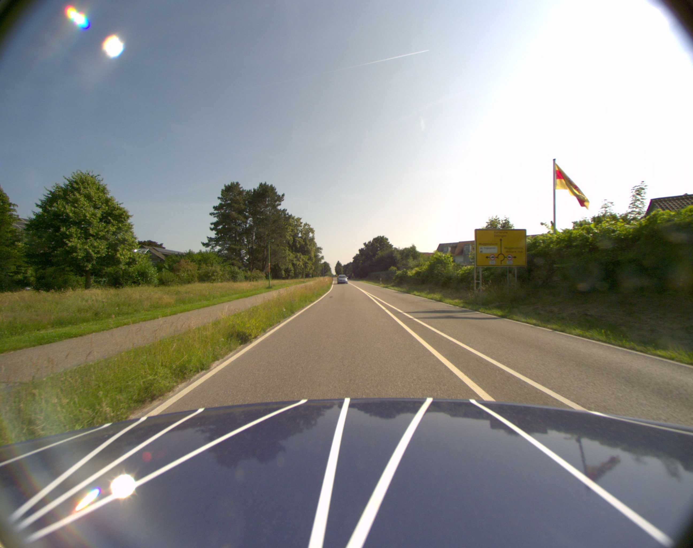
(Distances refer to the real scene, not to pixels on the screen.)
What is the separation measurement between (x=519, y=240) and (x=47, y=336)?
16835 millimetres

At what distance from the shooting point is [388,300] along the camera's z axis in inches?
601

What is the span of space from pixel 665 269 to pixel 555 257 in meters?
3.89

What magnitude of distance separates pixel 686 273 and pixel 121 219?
83.4 ft

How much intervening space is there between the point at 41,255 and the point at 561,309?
2542 centimetres

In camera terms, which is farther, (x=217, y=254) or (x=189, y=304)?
(x=217, y=254)

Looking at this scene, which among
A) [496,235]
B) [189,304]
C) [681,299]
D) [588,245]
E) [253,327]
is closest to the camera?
[253,327]

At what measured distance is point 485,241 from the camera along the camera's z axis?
11208 mm

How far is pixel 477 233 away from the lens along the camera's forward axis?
36.8 ft

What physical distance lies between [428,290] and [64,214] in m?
24.0

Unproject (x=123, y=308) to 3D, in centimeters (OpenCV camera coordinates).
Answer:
(-828, 118, 898)

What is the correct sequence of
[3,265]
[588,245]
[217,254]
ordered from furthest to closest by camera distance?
[217,254], [3,265], [588,245]

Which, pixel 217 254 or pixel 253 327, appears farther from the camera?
pixel 217 254

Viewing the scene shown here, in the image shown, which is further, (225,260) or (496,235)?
(225,260)

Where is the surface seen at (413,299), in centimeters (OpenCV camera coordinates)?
(431, 149, 1595)

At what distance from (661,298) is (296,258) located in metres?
64.6

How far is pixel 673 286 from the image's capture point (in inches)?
270

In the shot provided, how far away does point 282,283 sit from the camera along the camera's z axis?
34.2 meters

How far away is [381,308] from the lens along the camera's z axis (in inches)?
457

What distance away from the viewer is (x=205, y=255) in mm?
37505

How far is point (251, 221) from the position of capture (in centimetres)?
4634

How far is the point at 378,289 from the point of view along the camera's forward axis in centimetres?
2593

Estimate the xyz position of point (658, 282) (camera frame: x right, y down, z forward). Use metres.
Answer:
(9.16, 0.19, 7.18)
